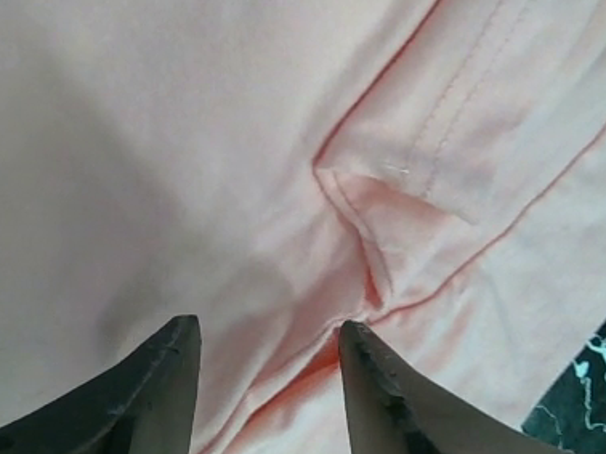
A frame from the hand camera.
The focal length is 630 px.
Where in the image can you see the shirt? (84, 154)
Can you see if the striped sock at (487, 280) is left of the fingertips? The camera can't see the striped sock from here.
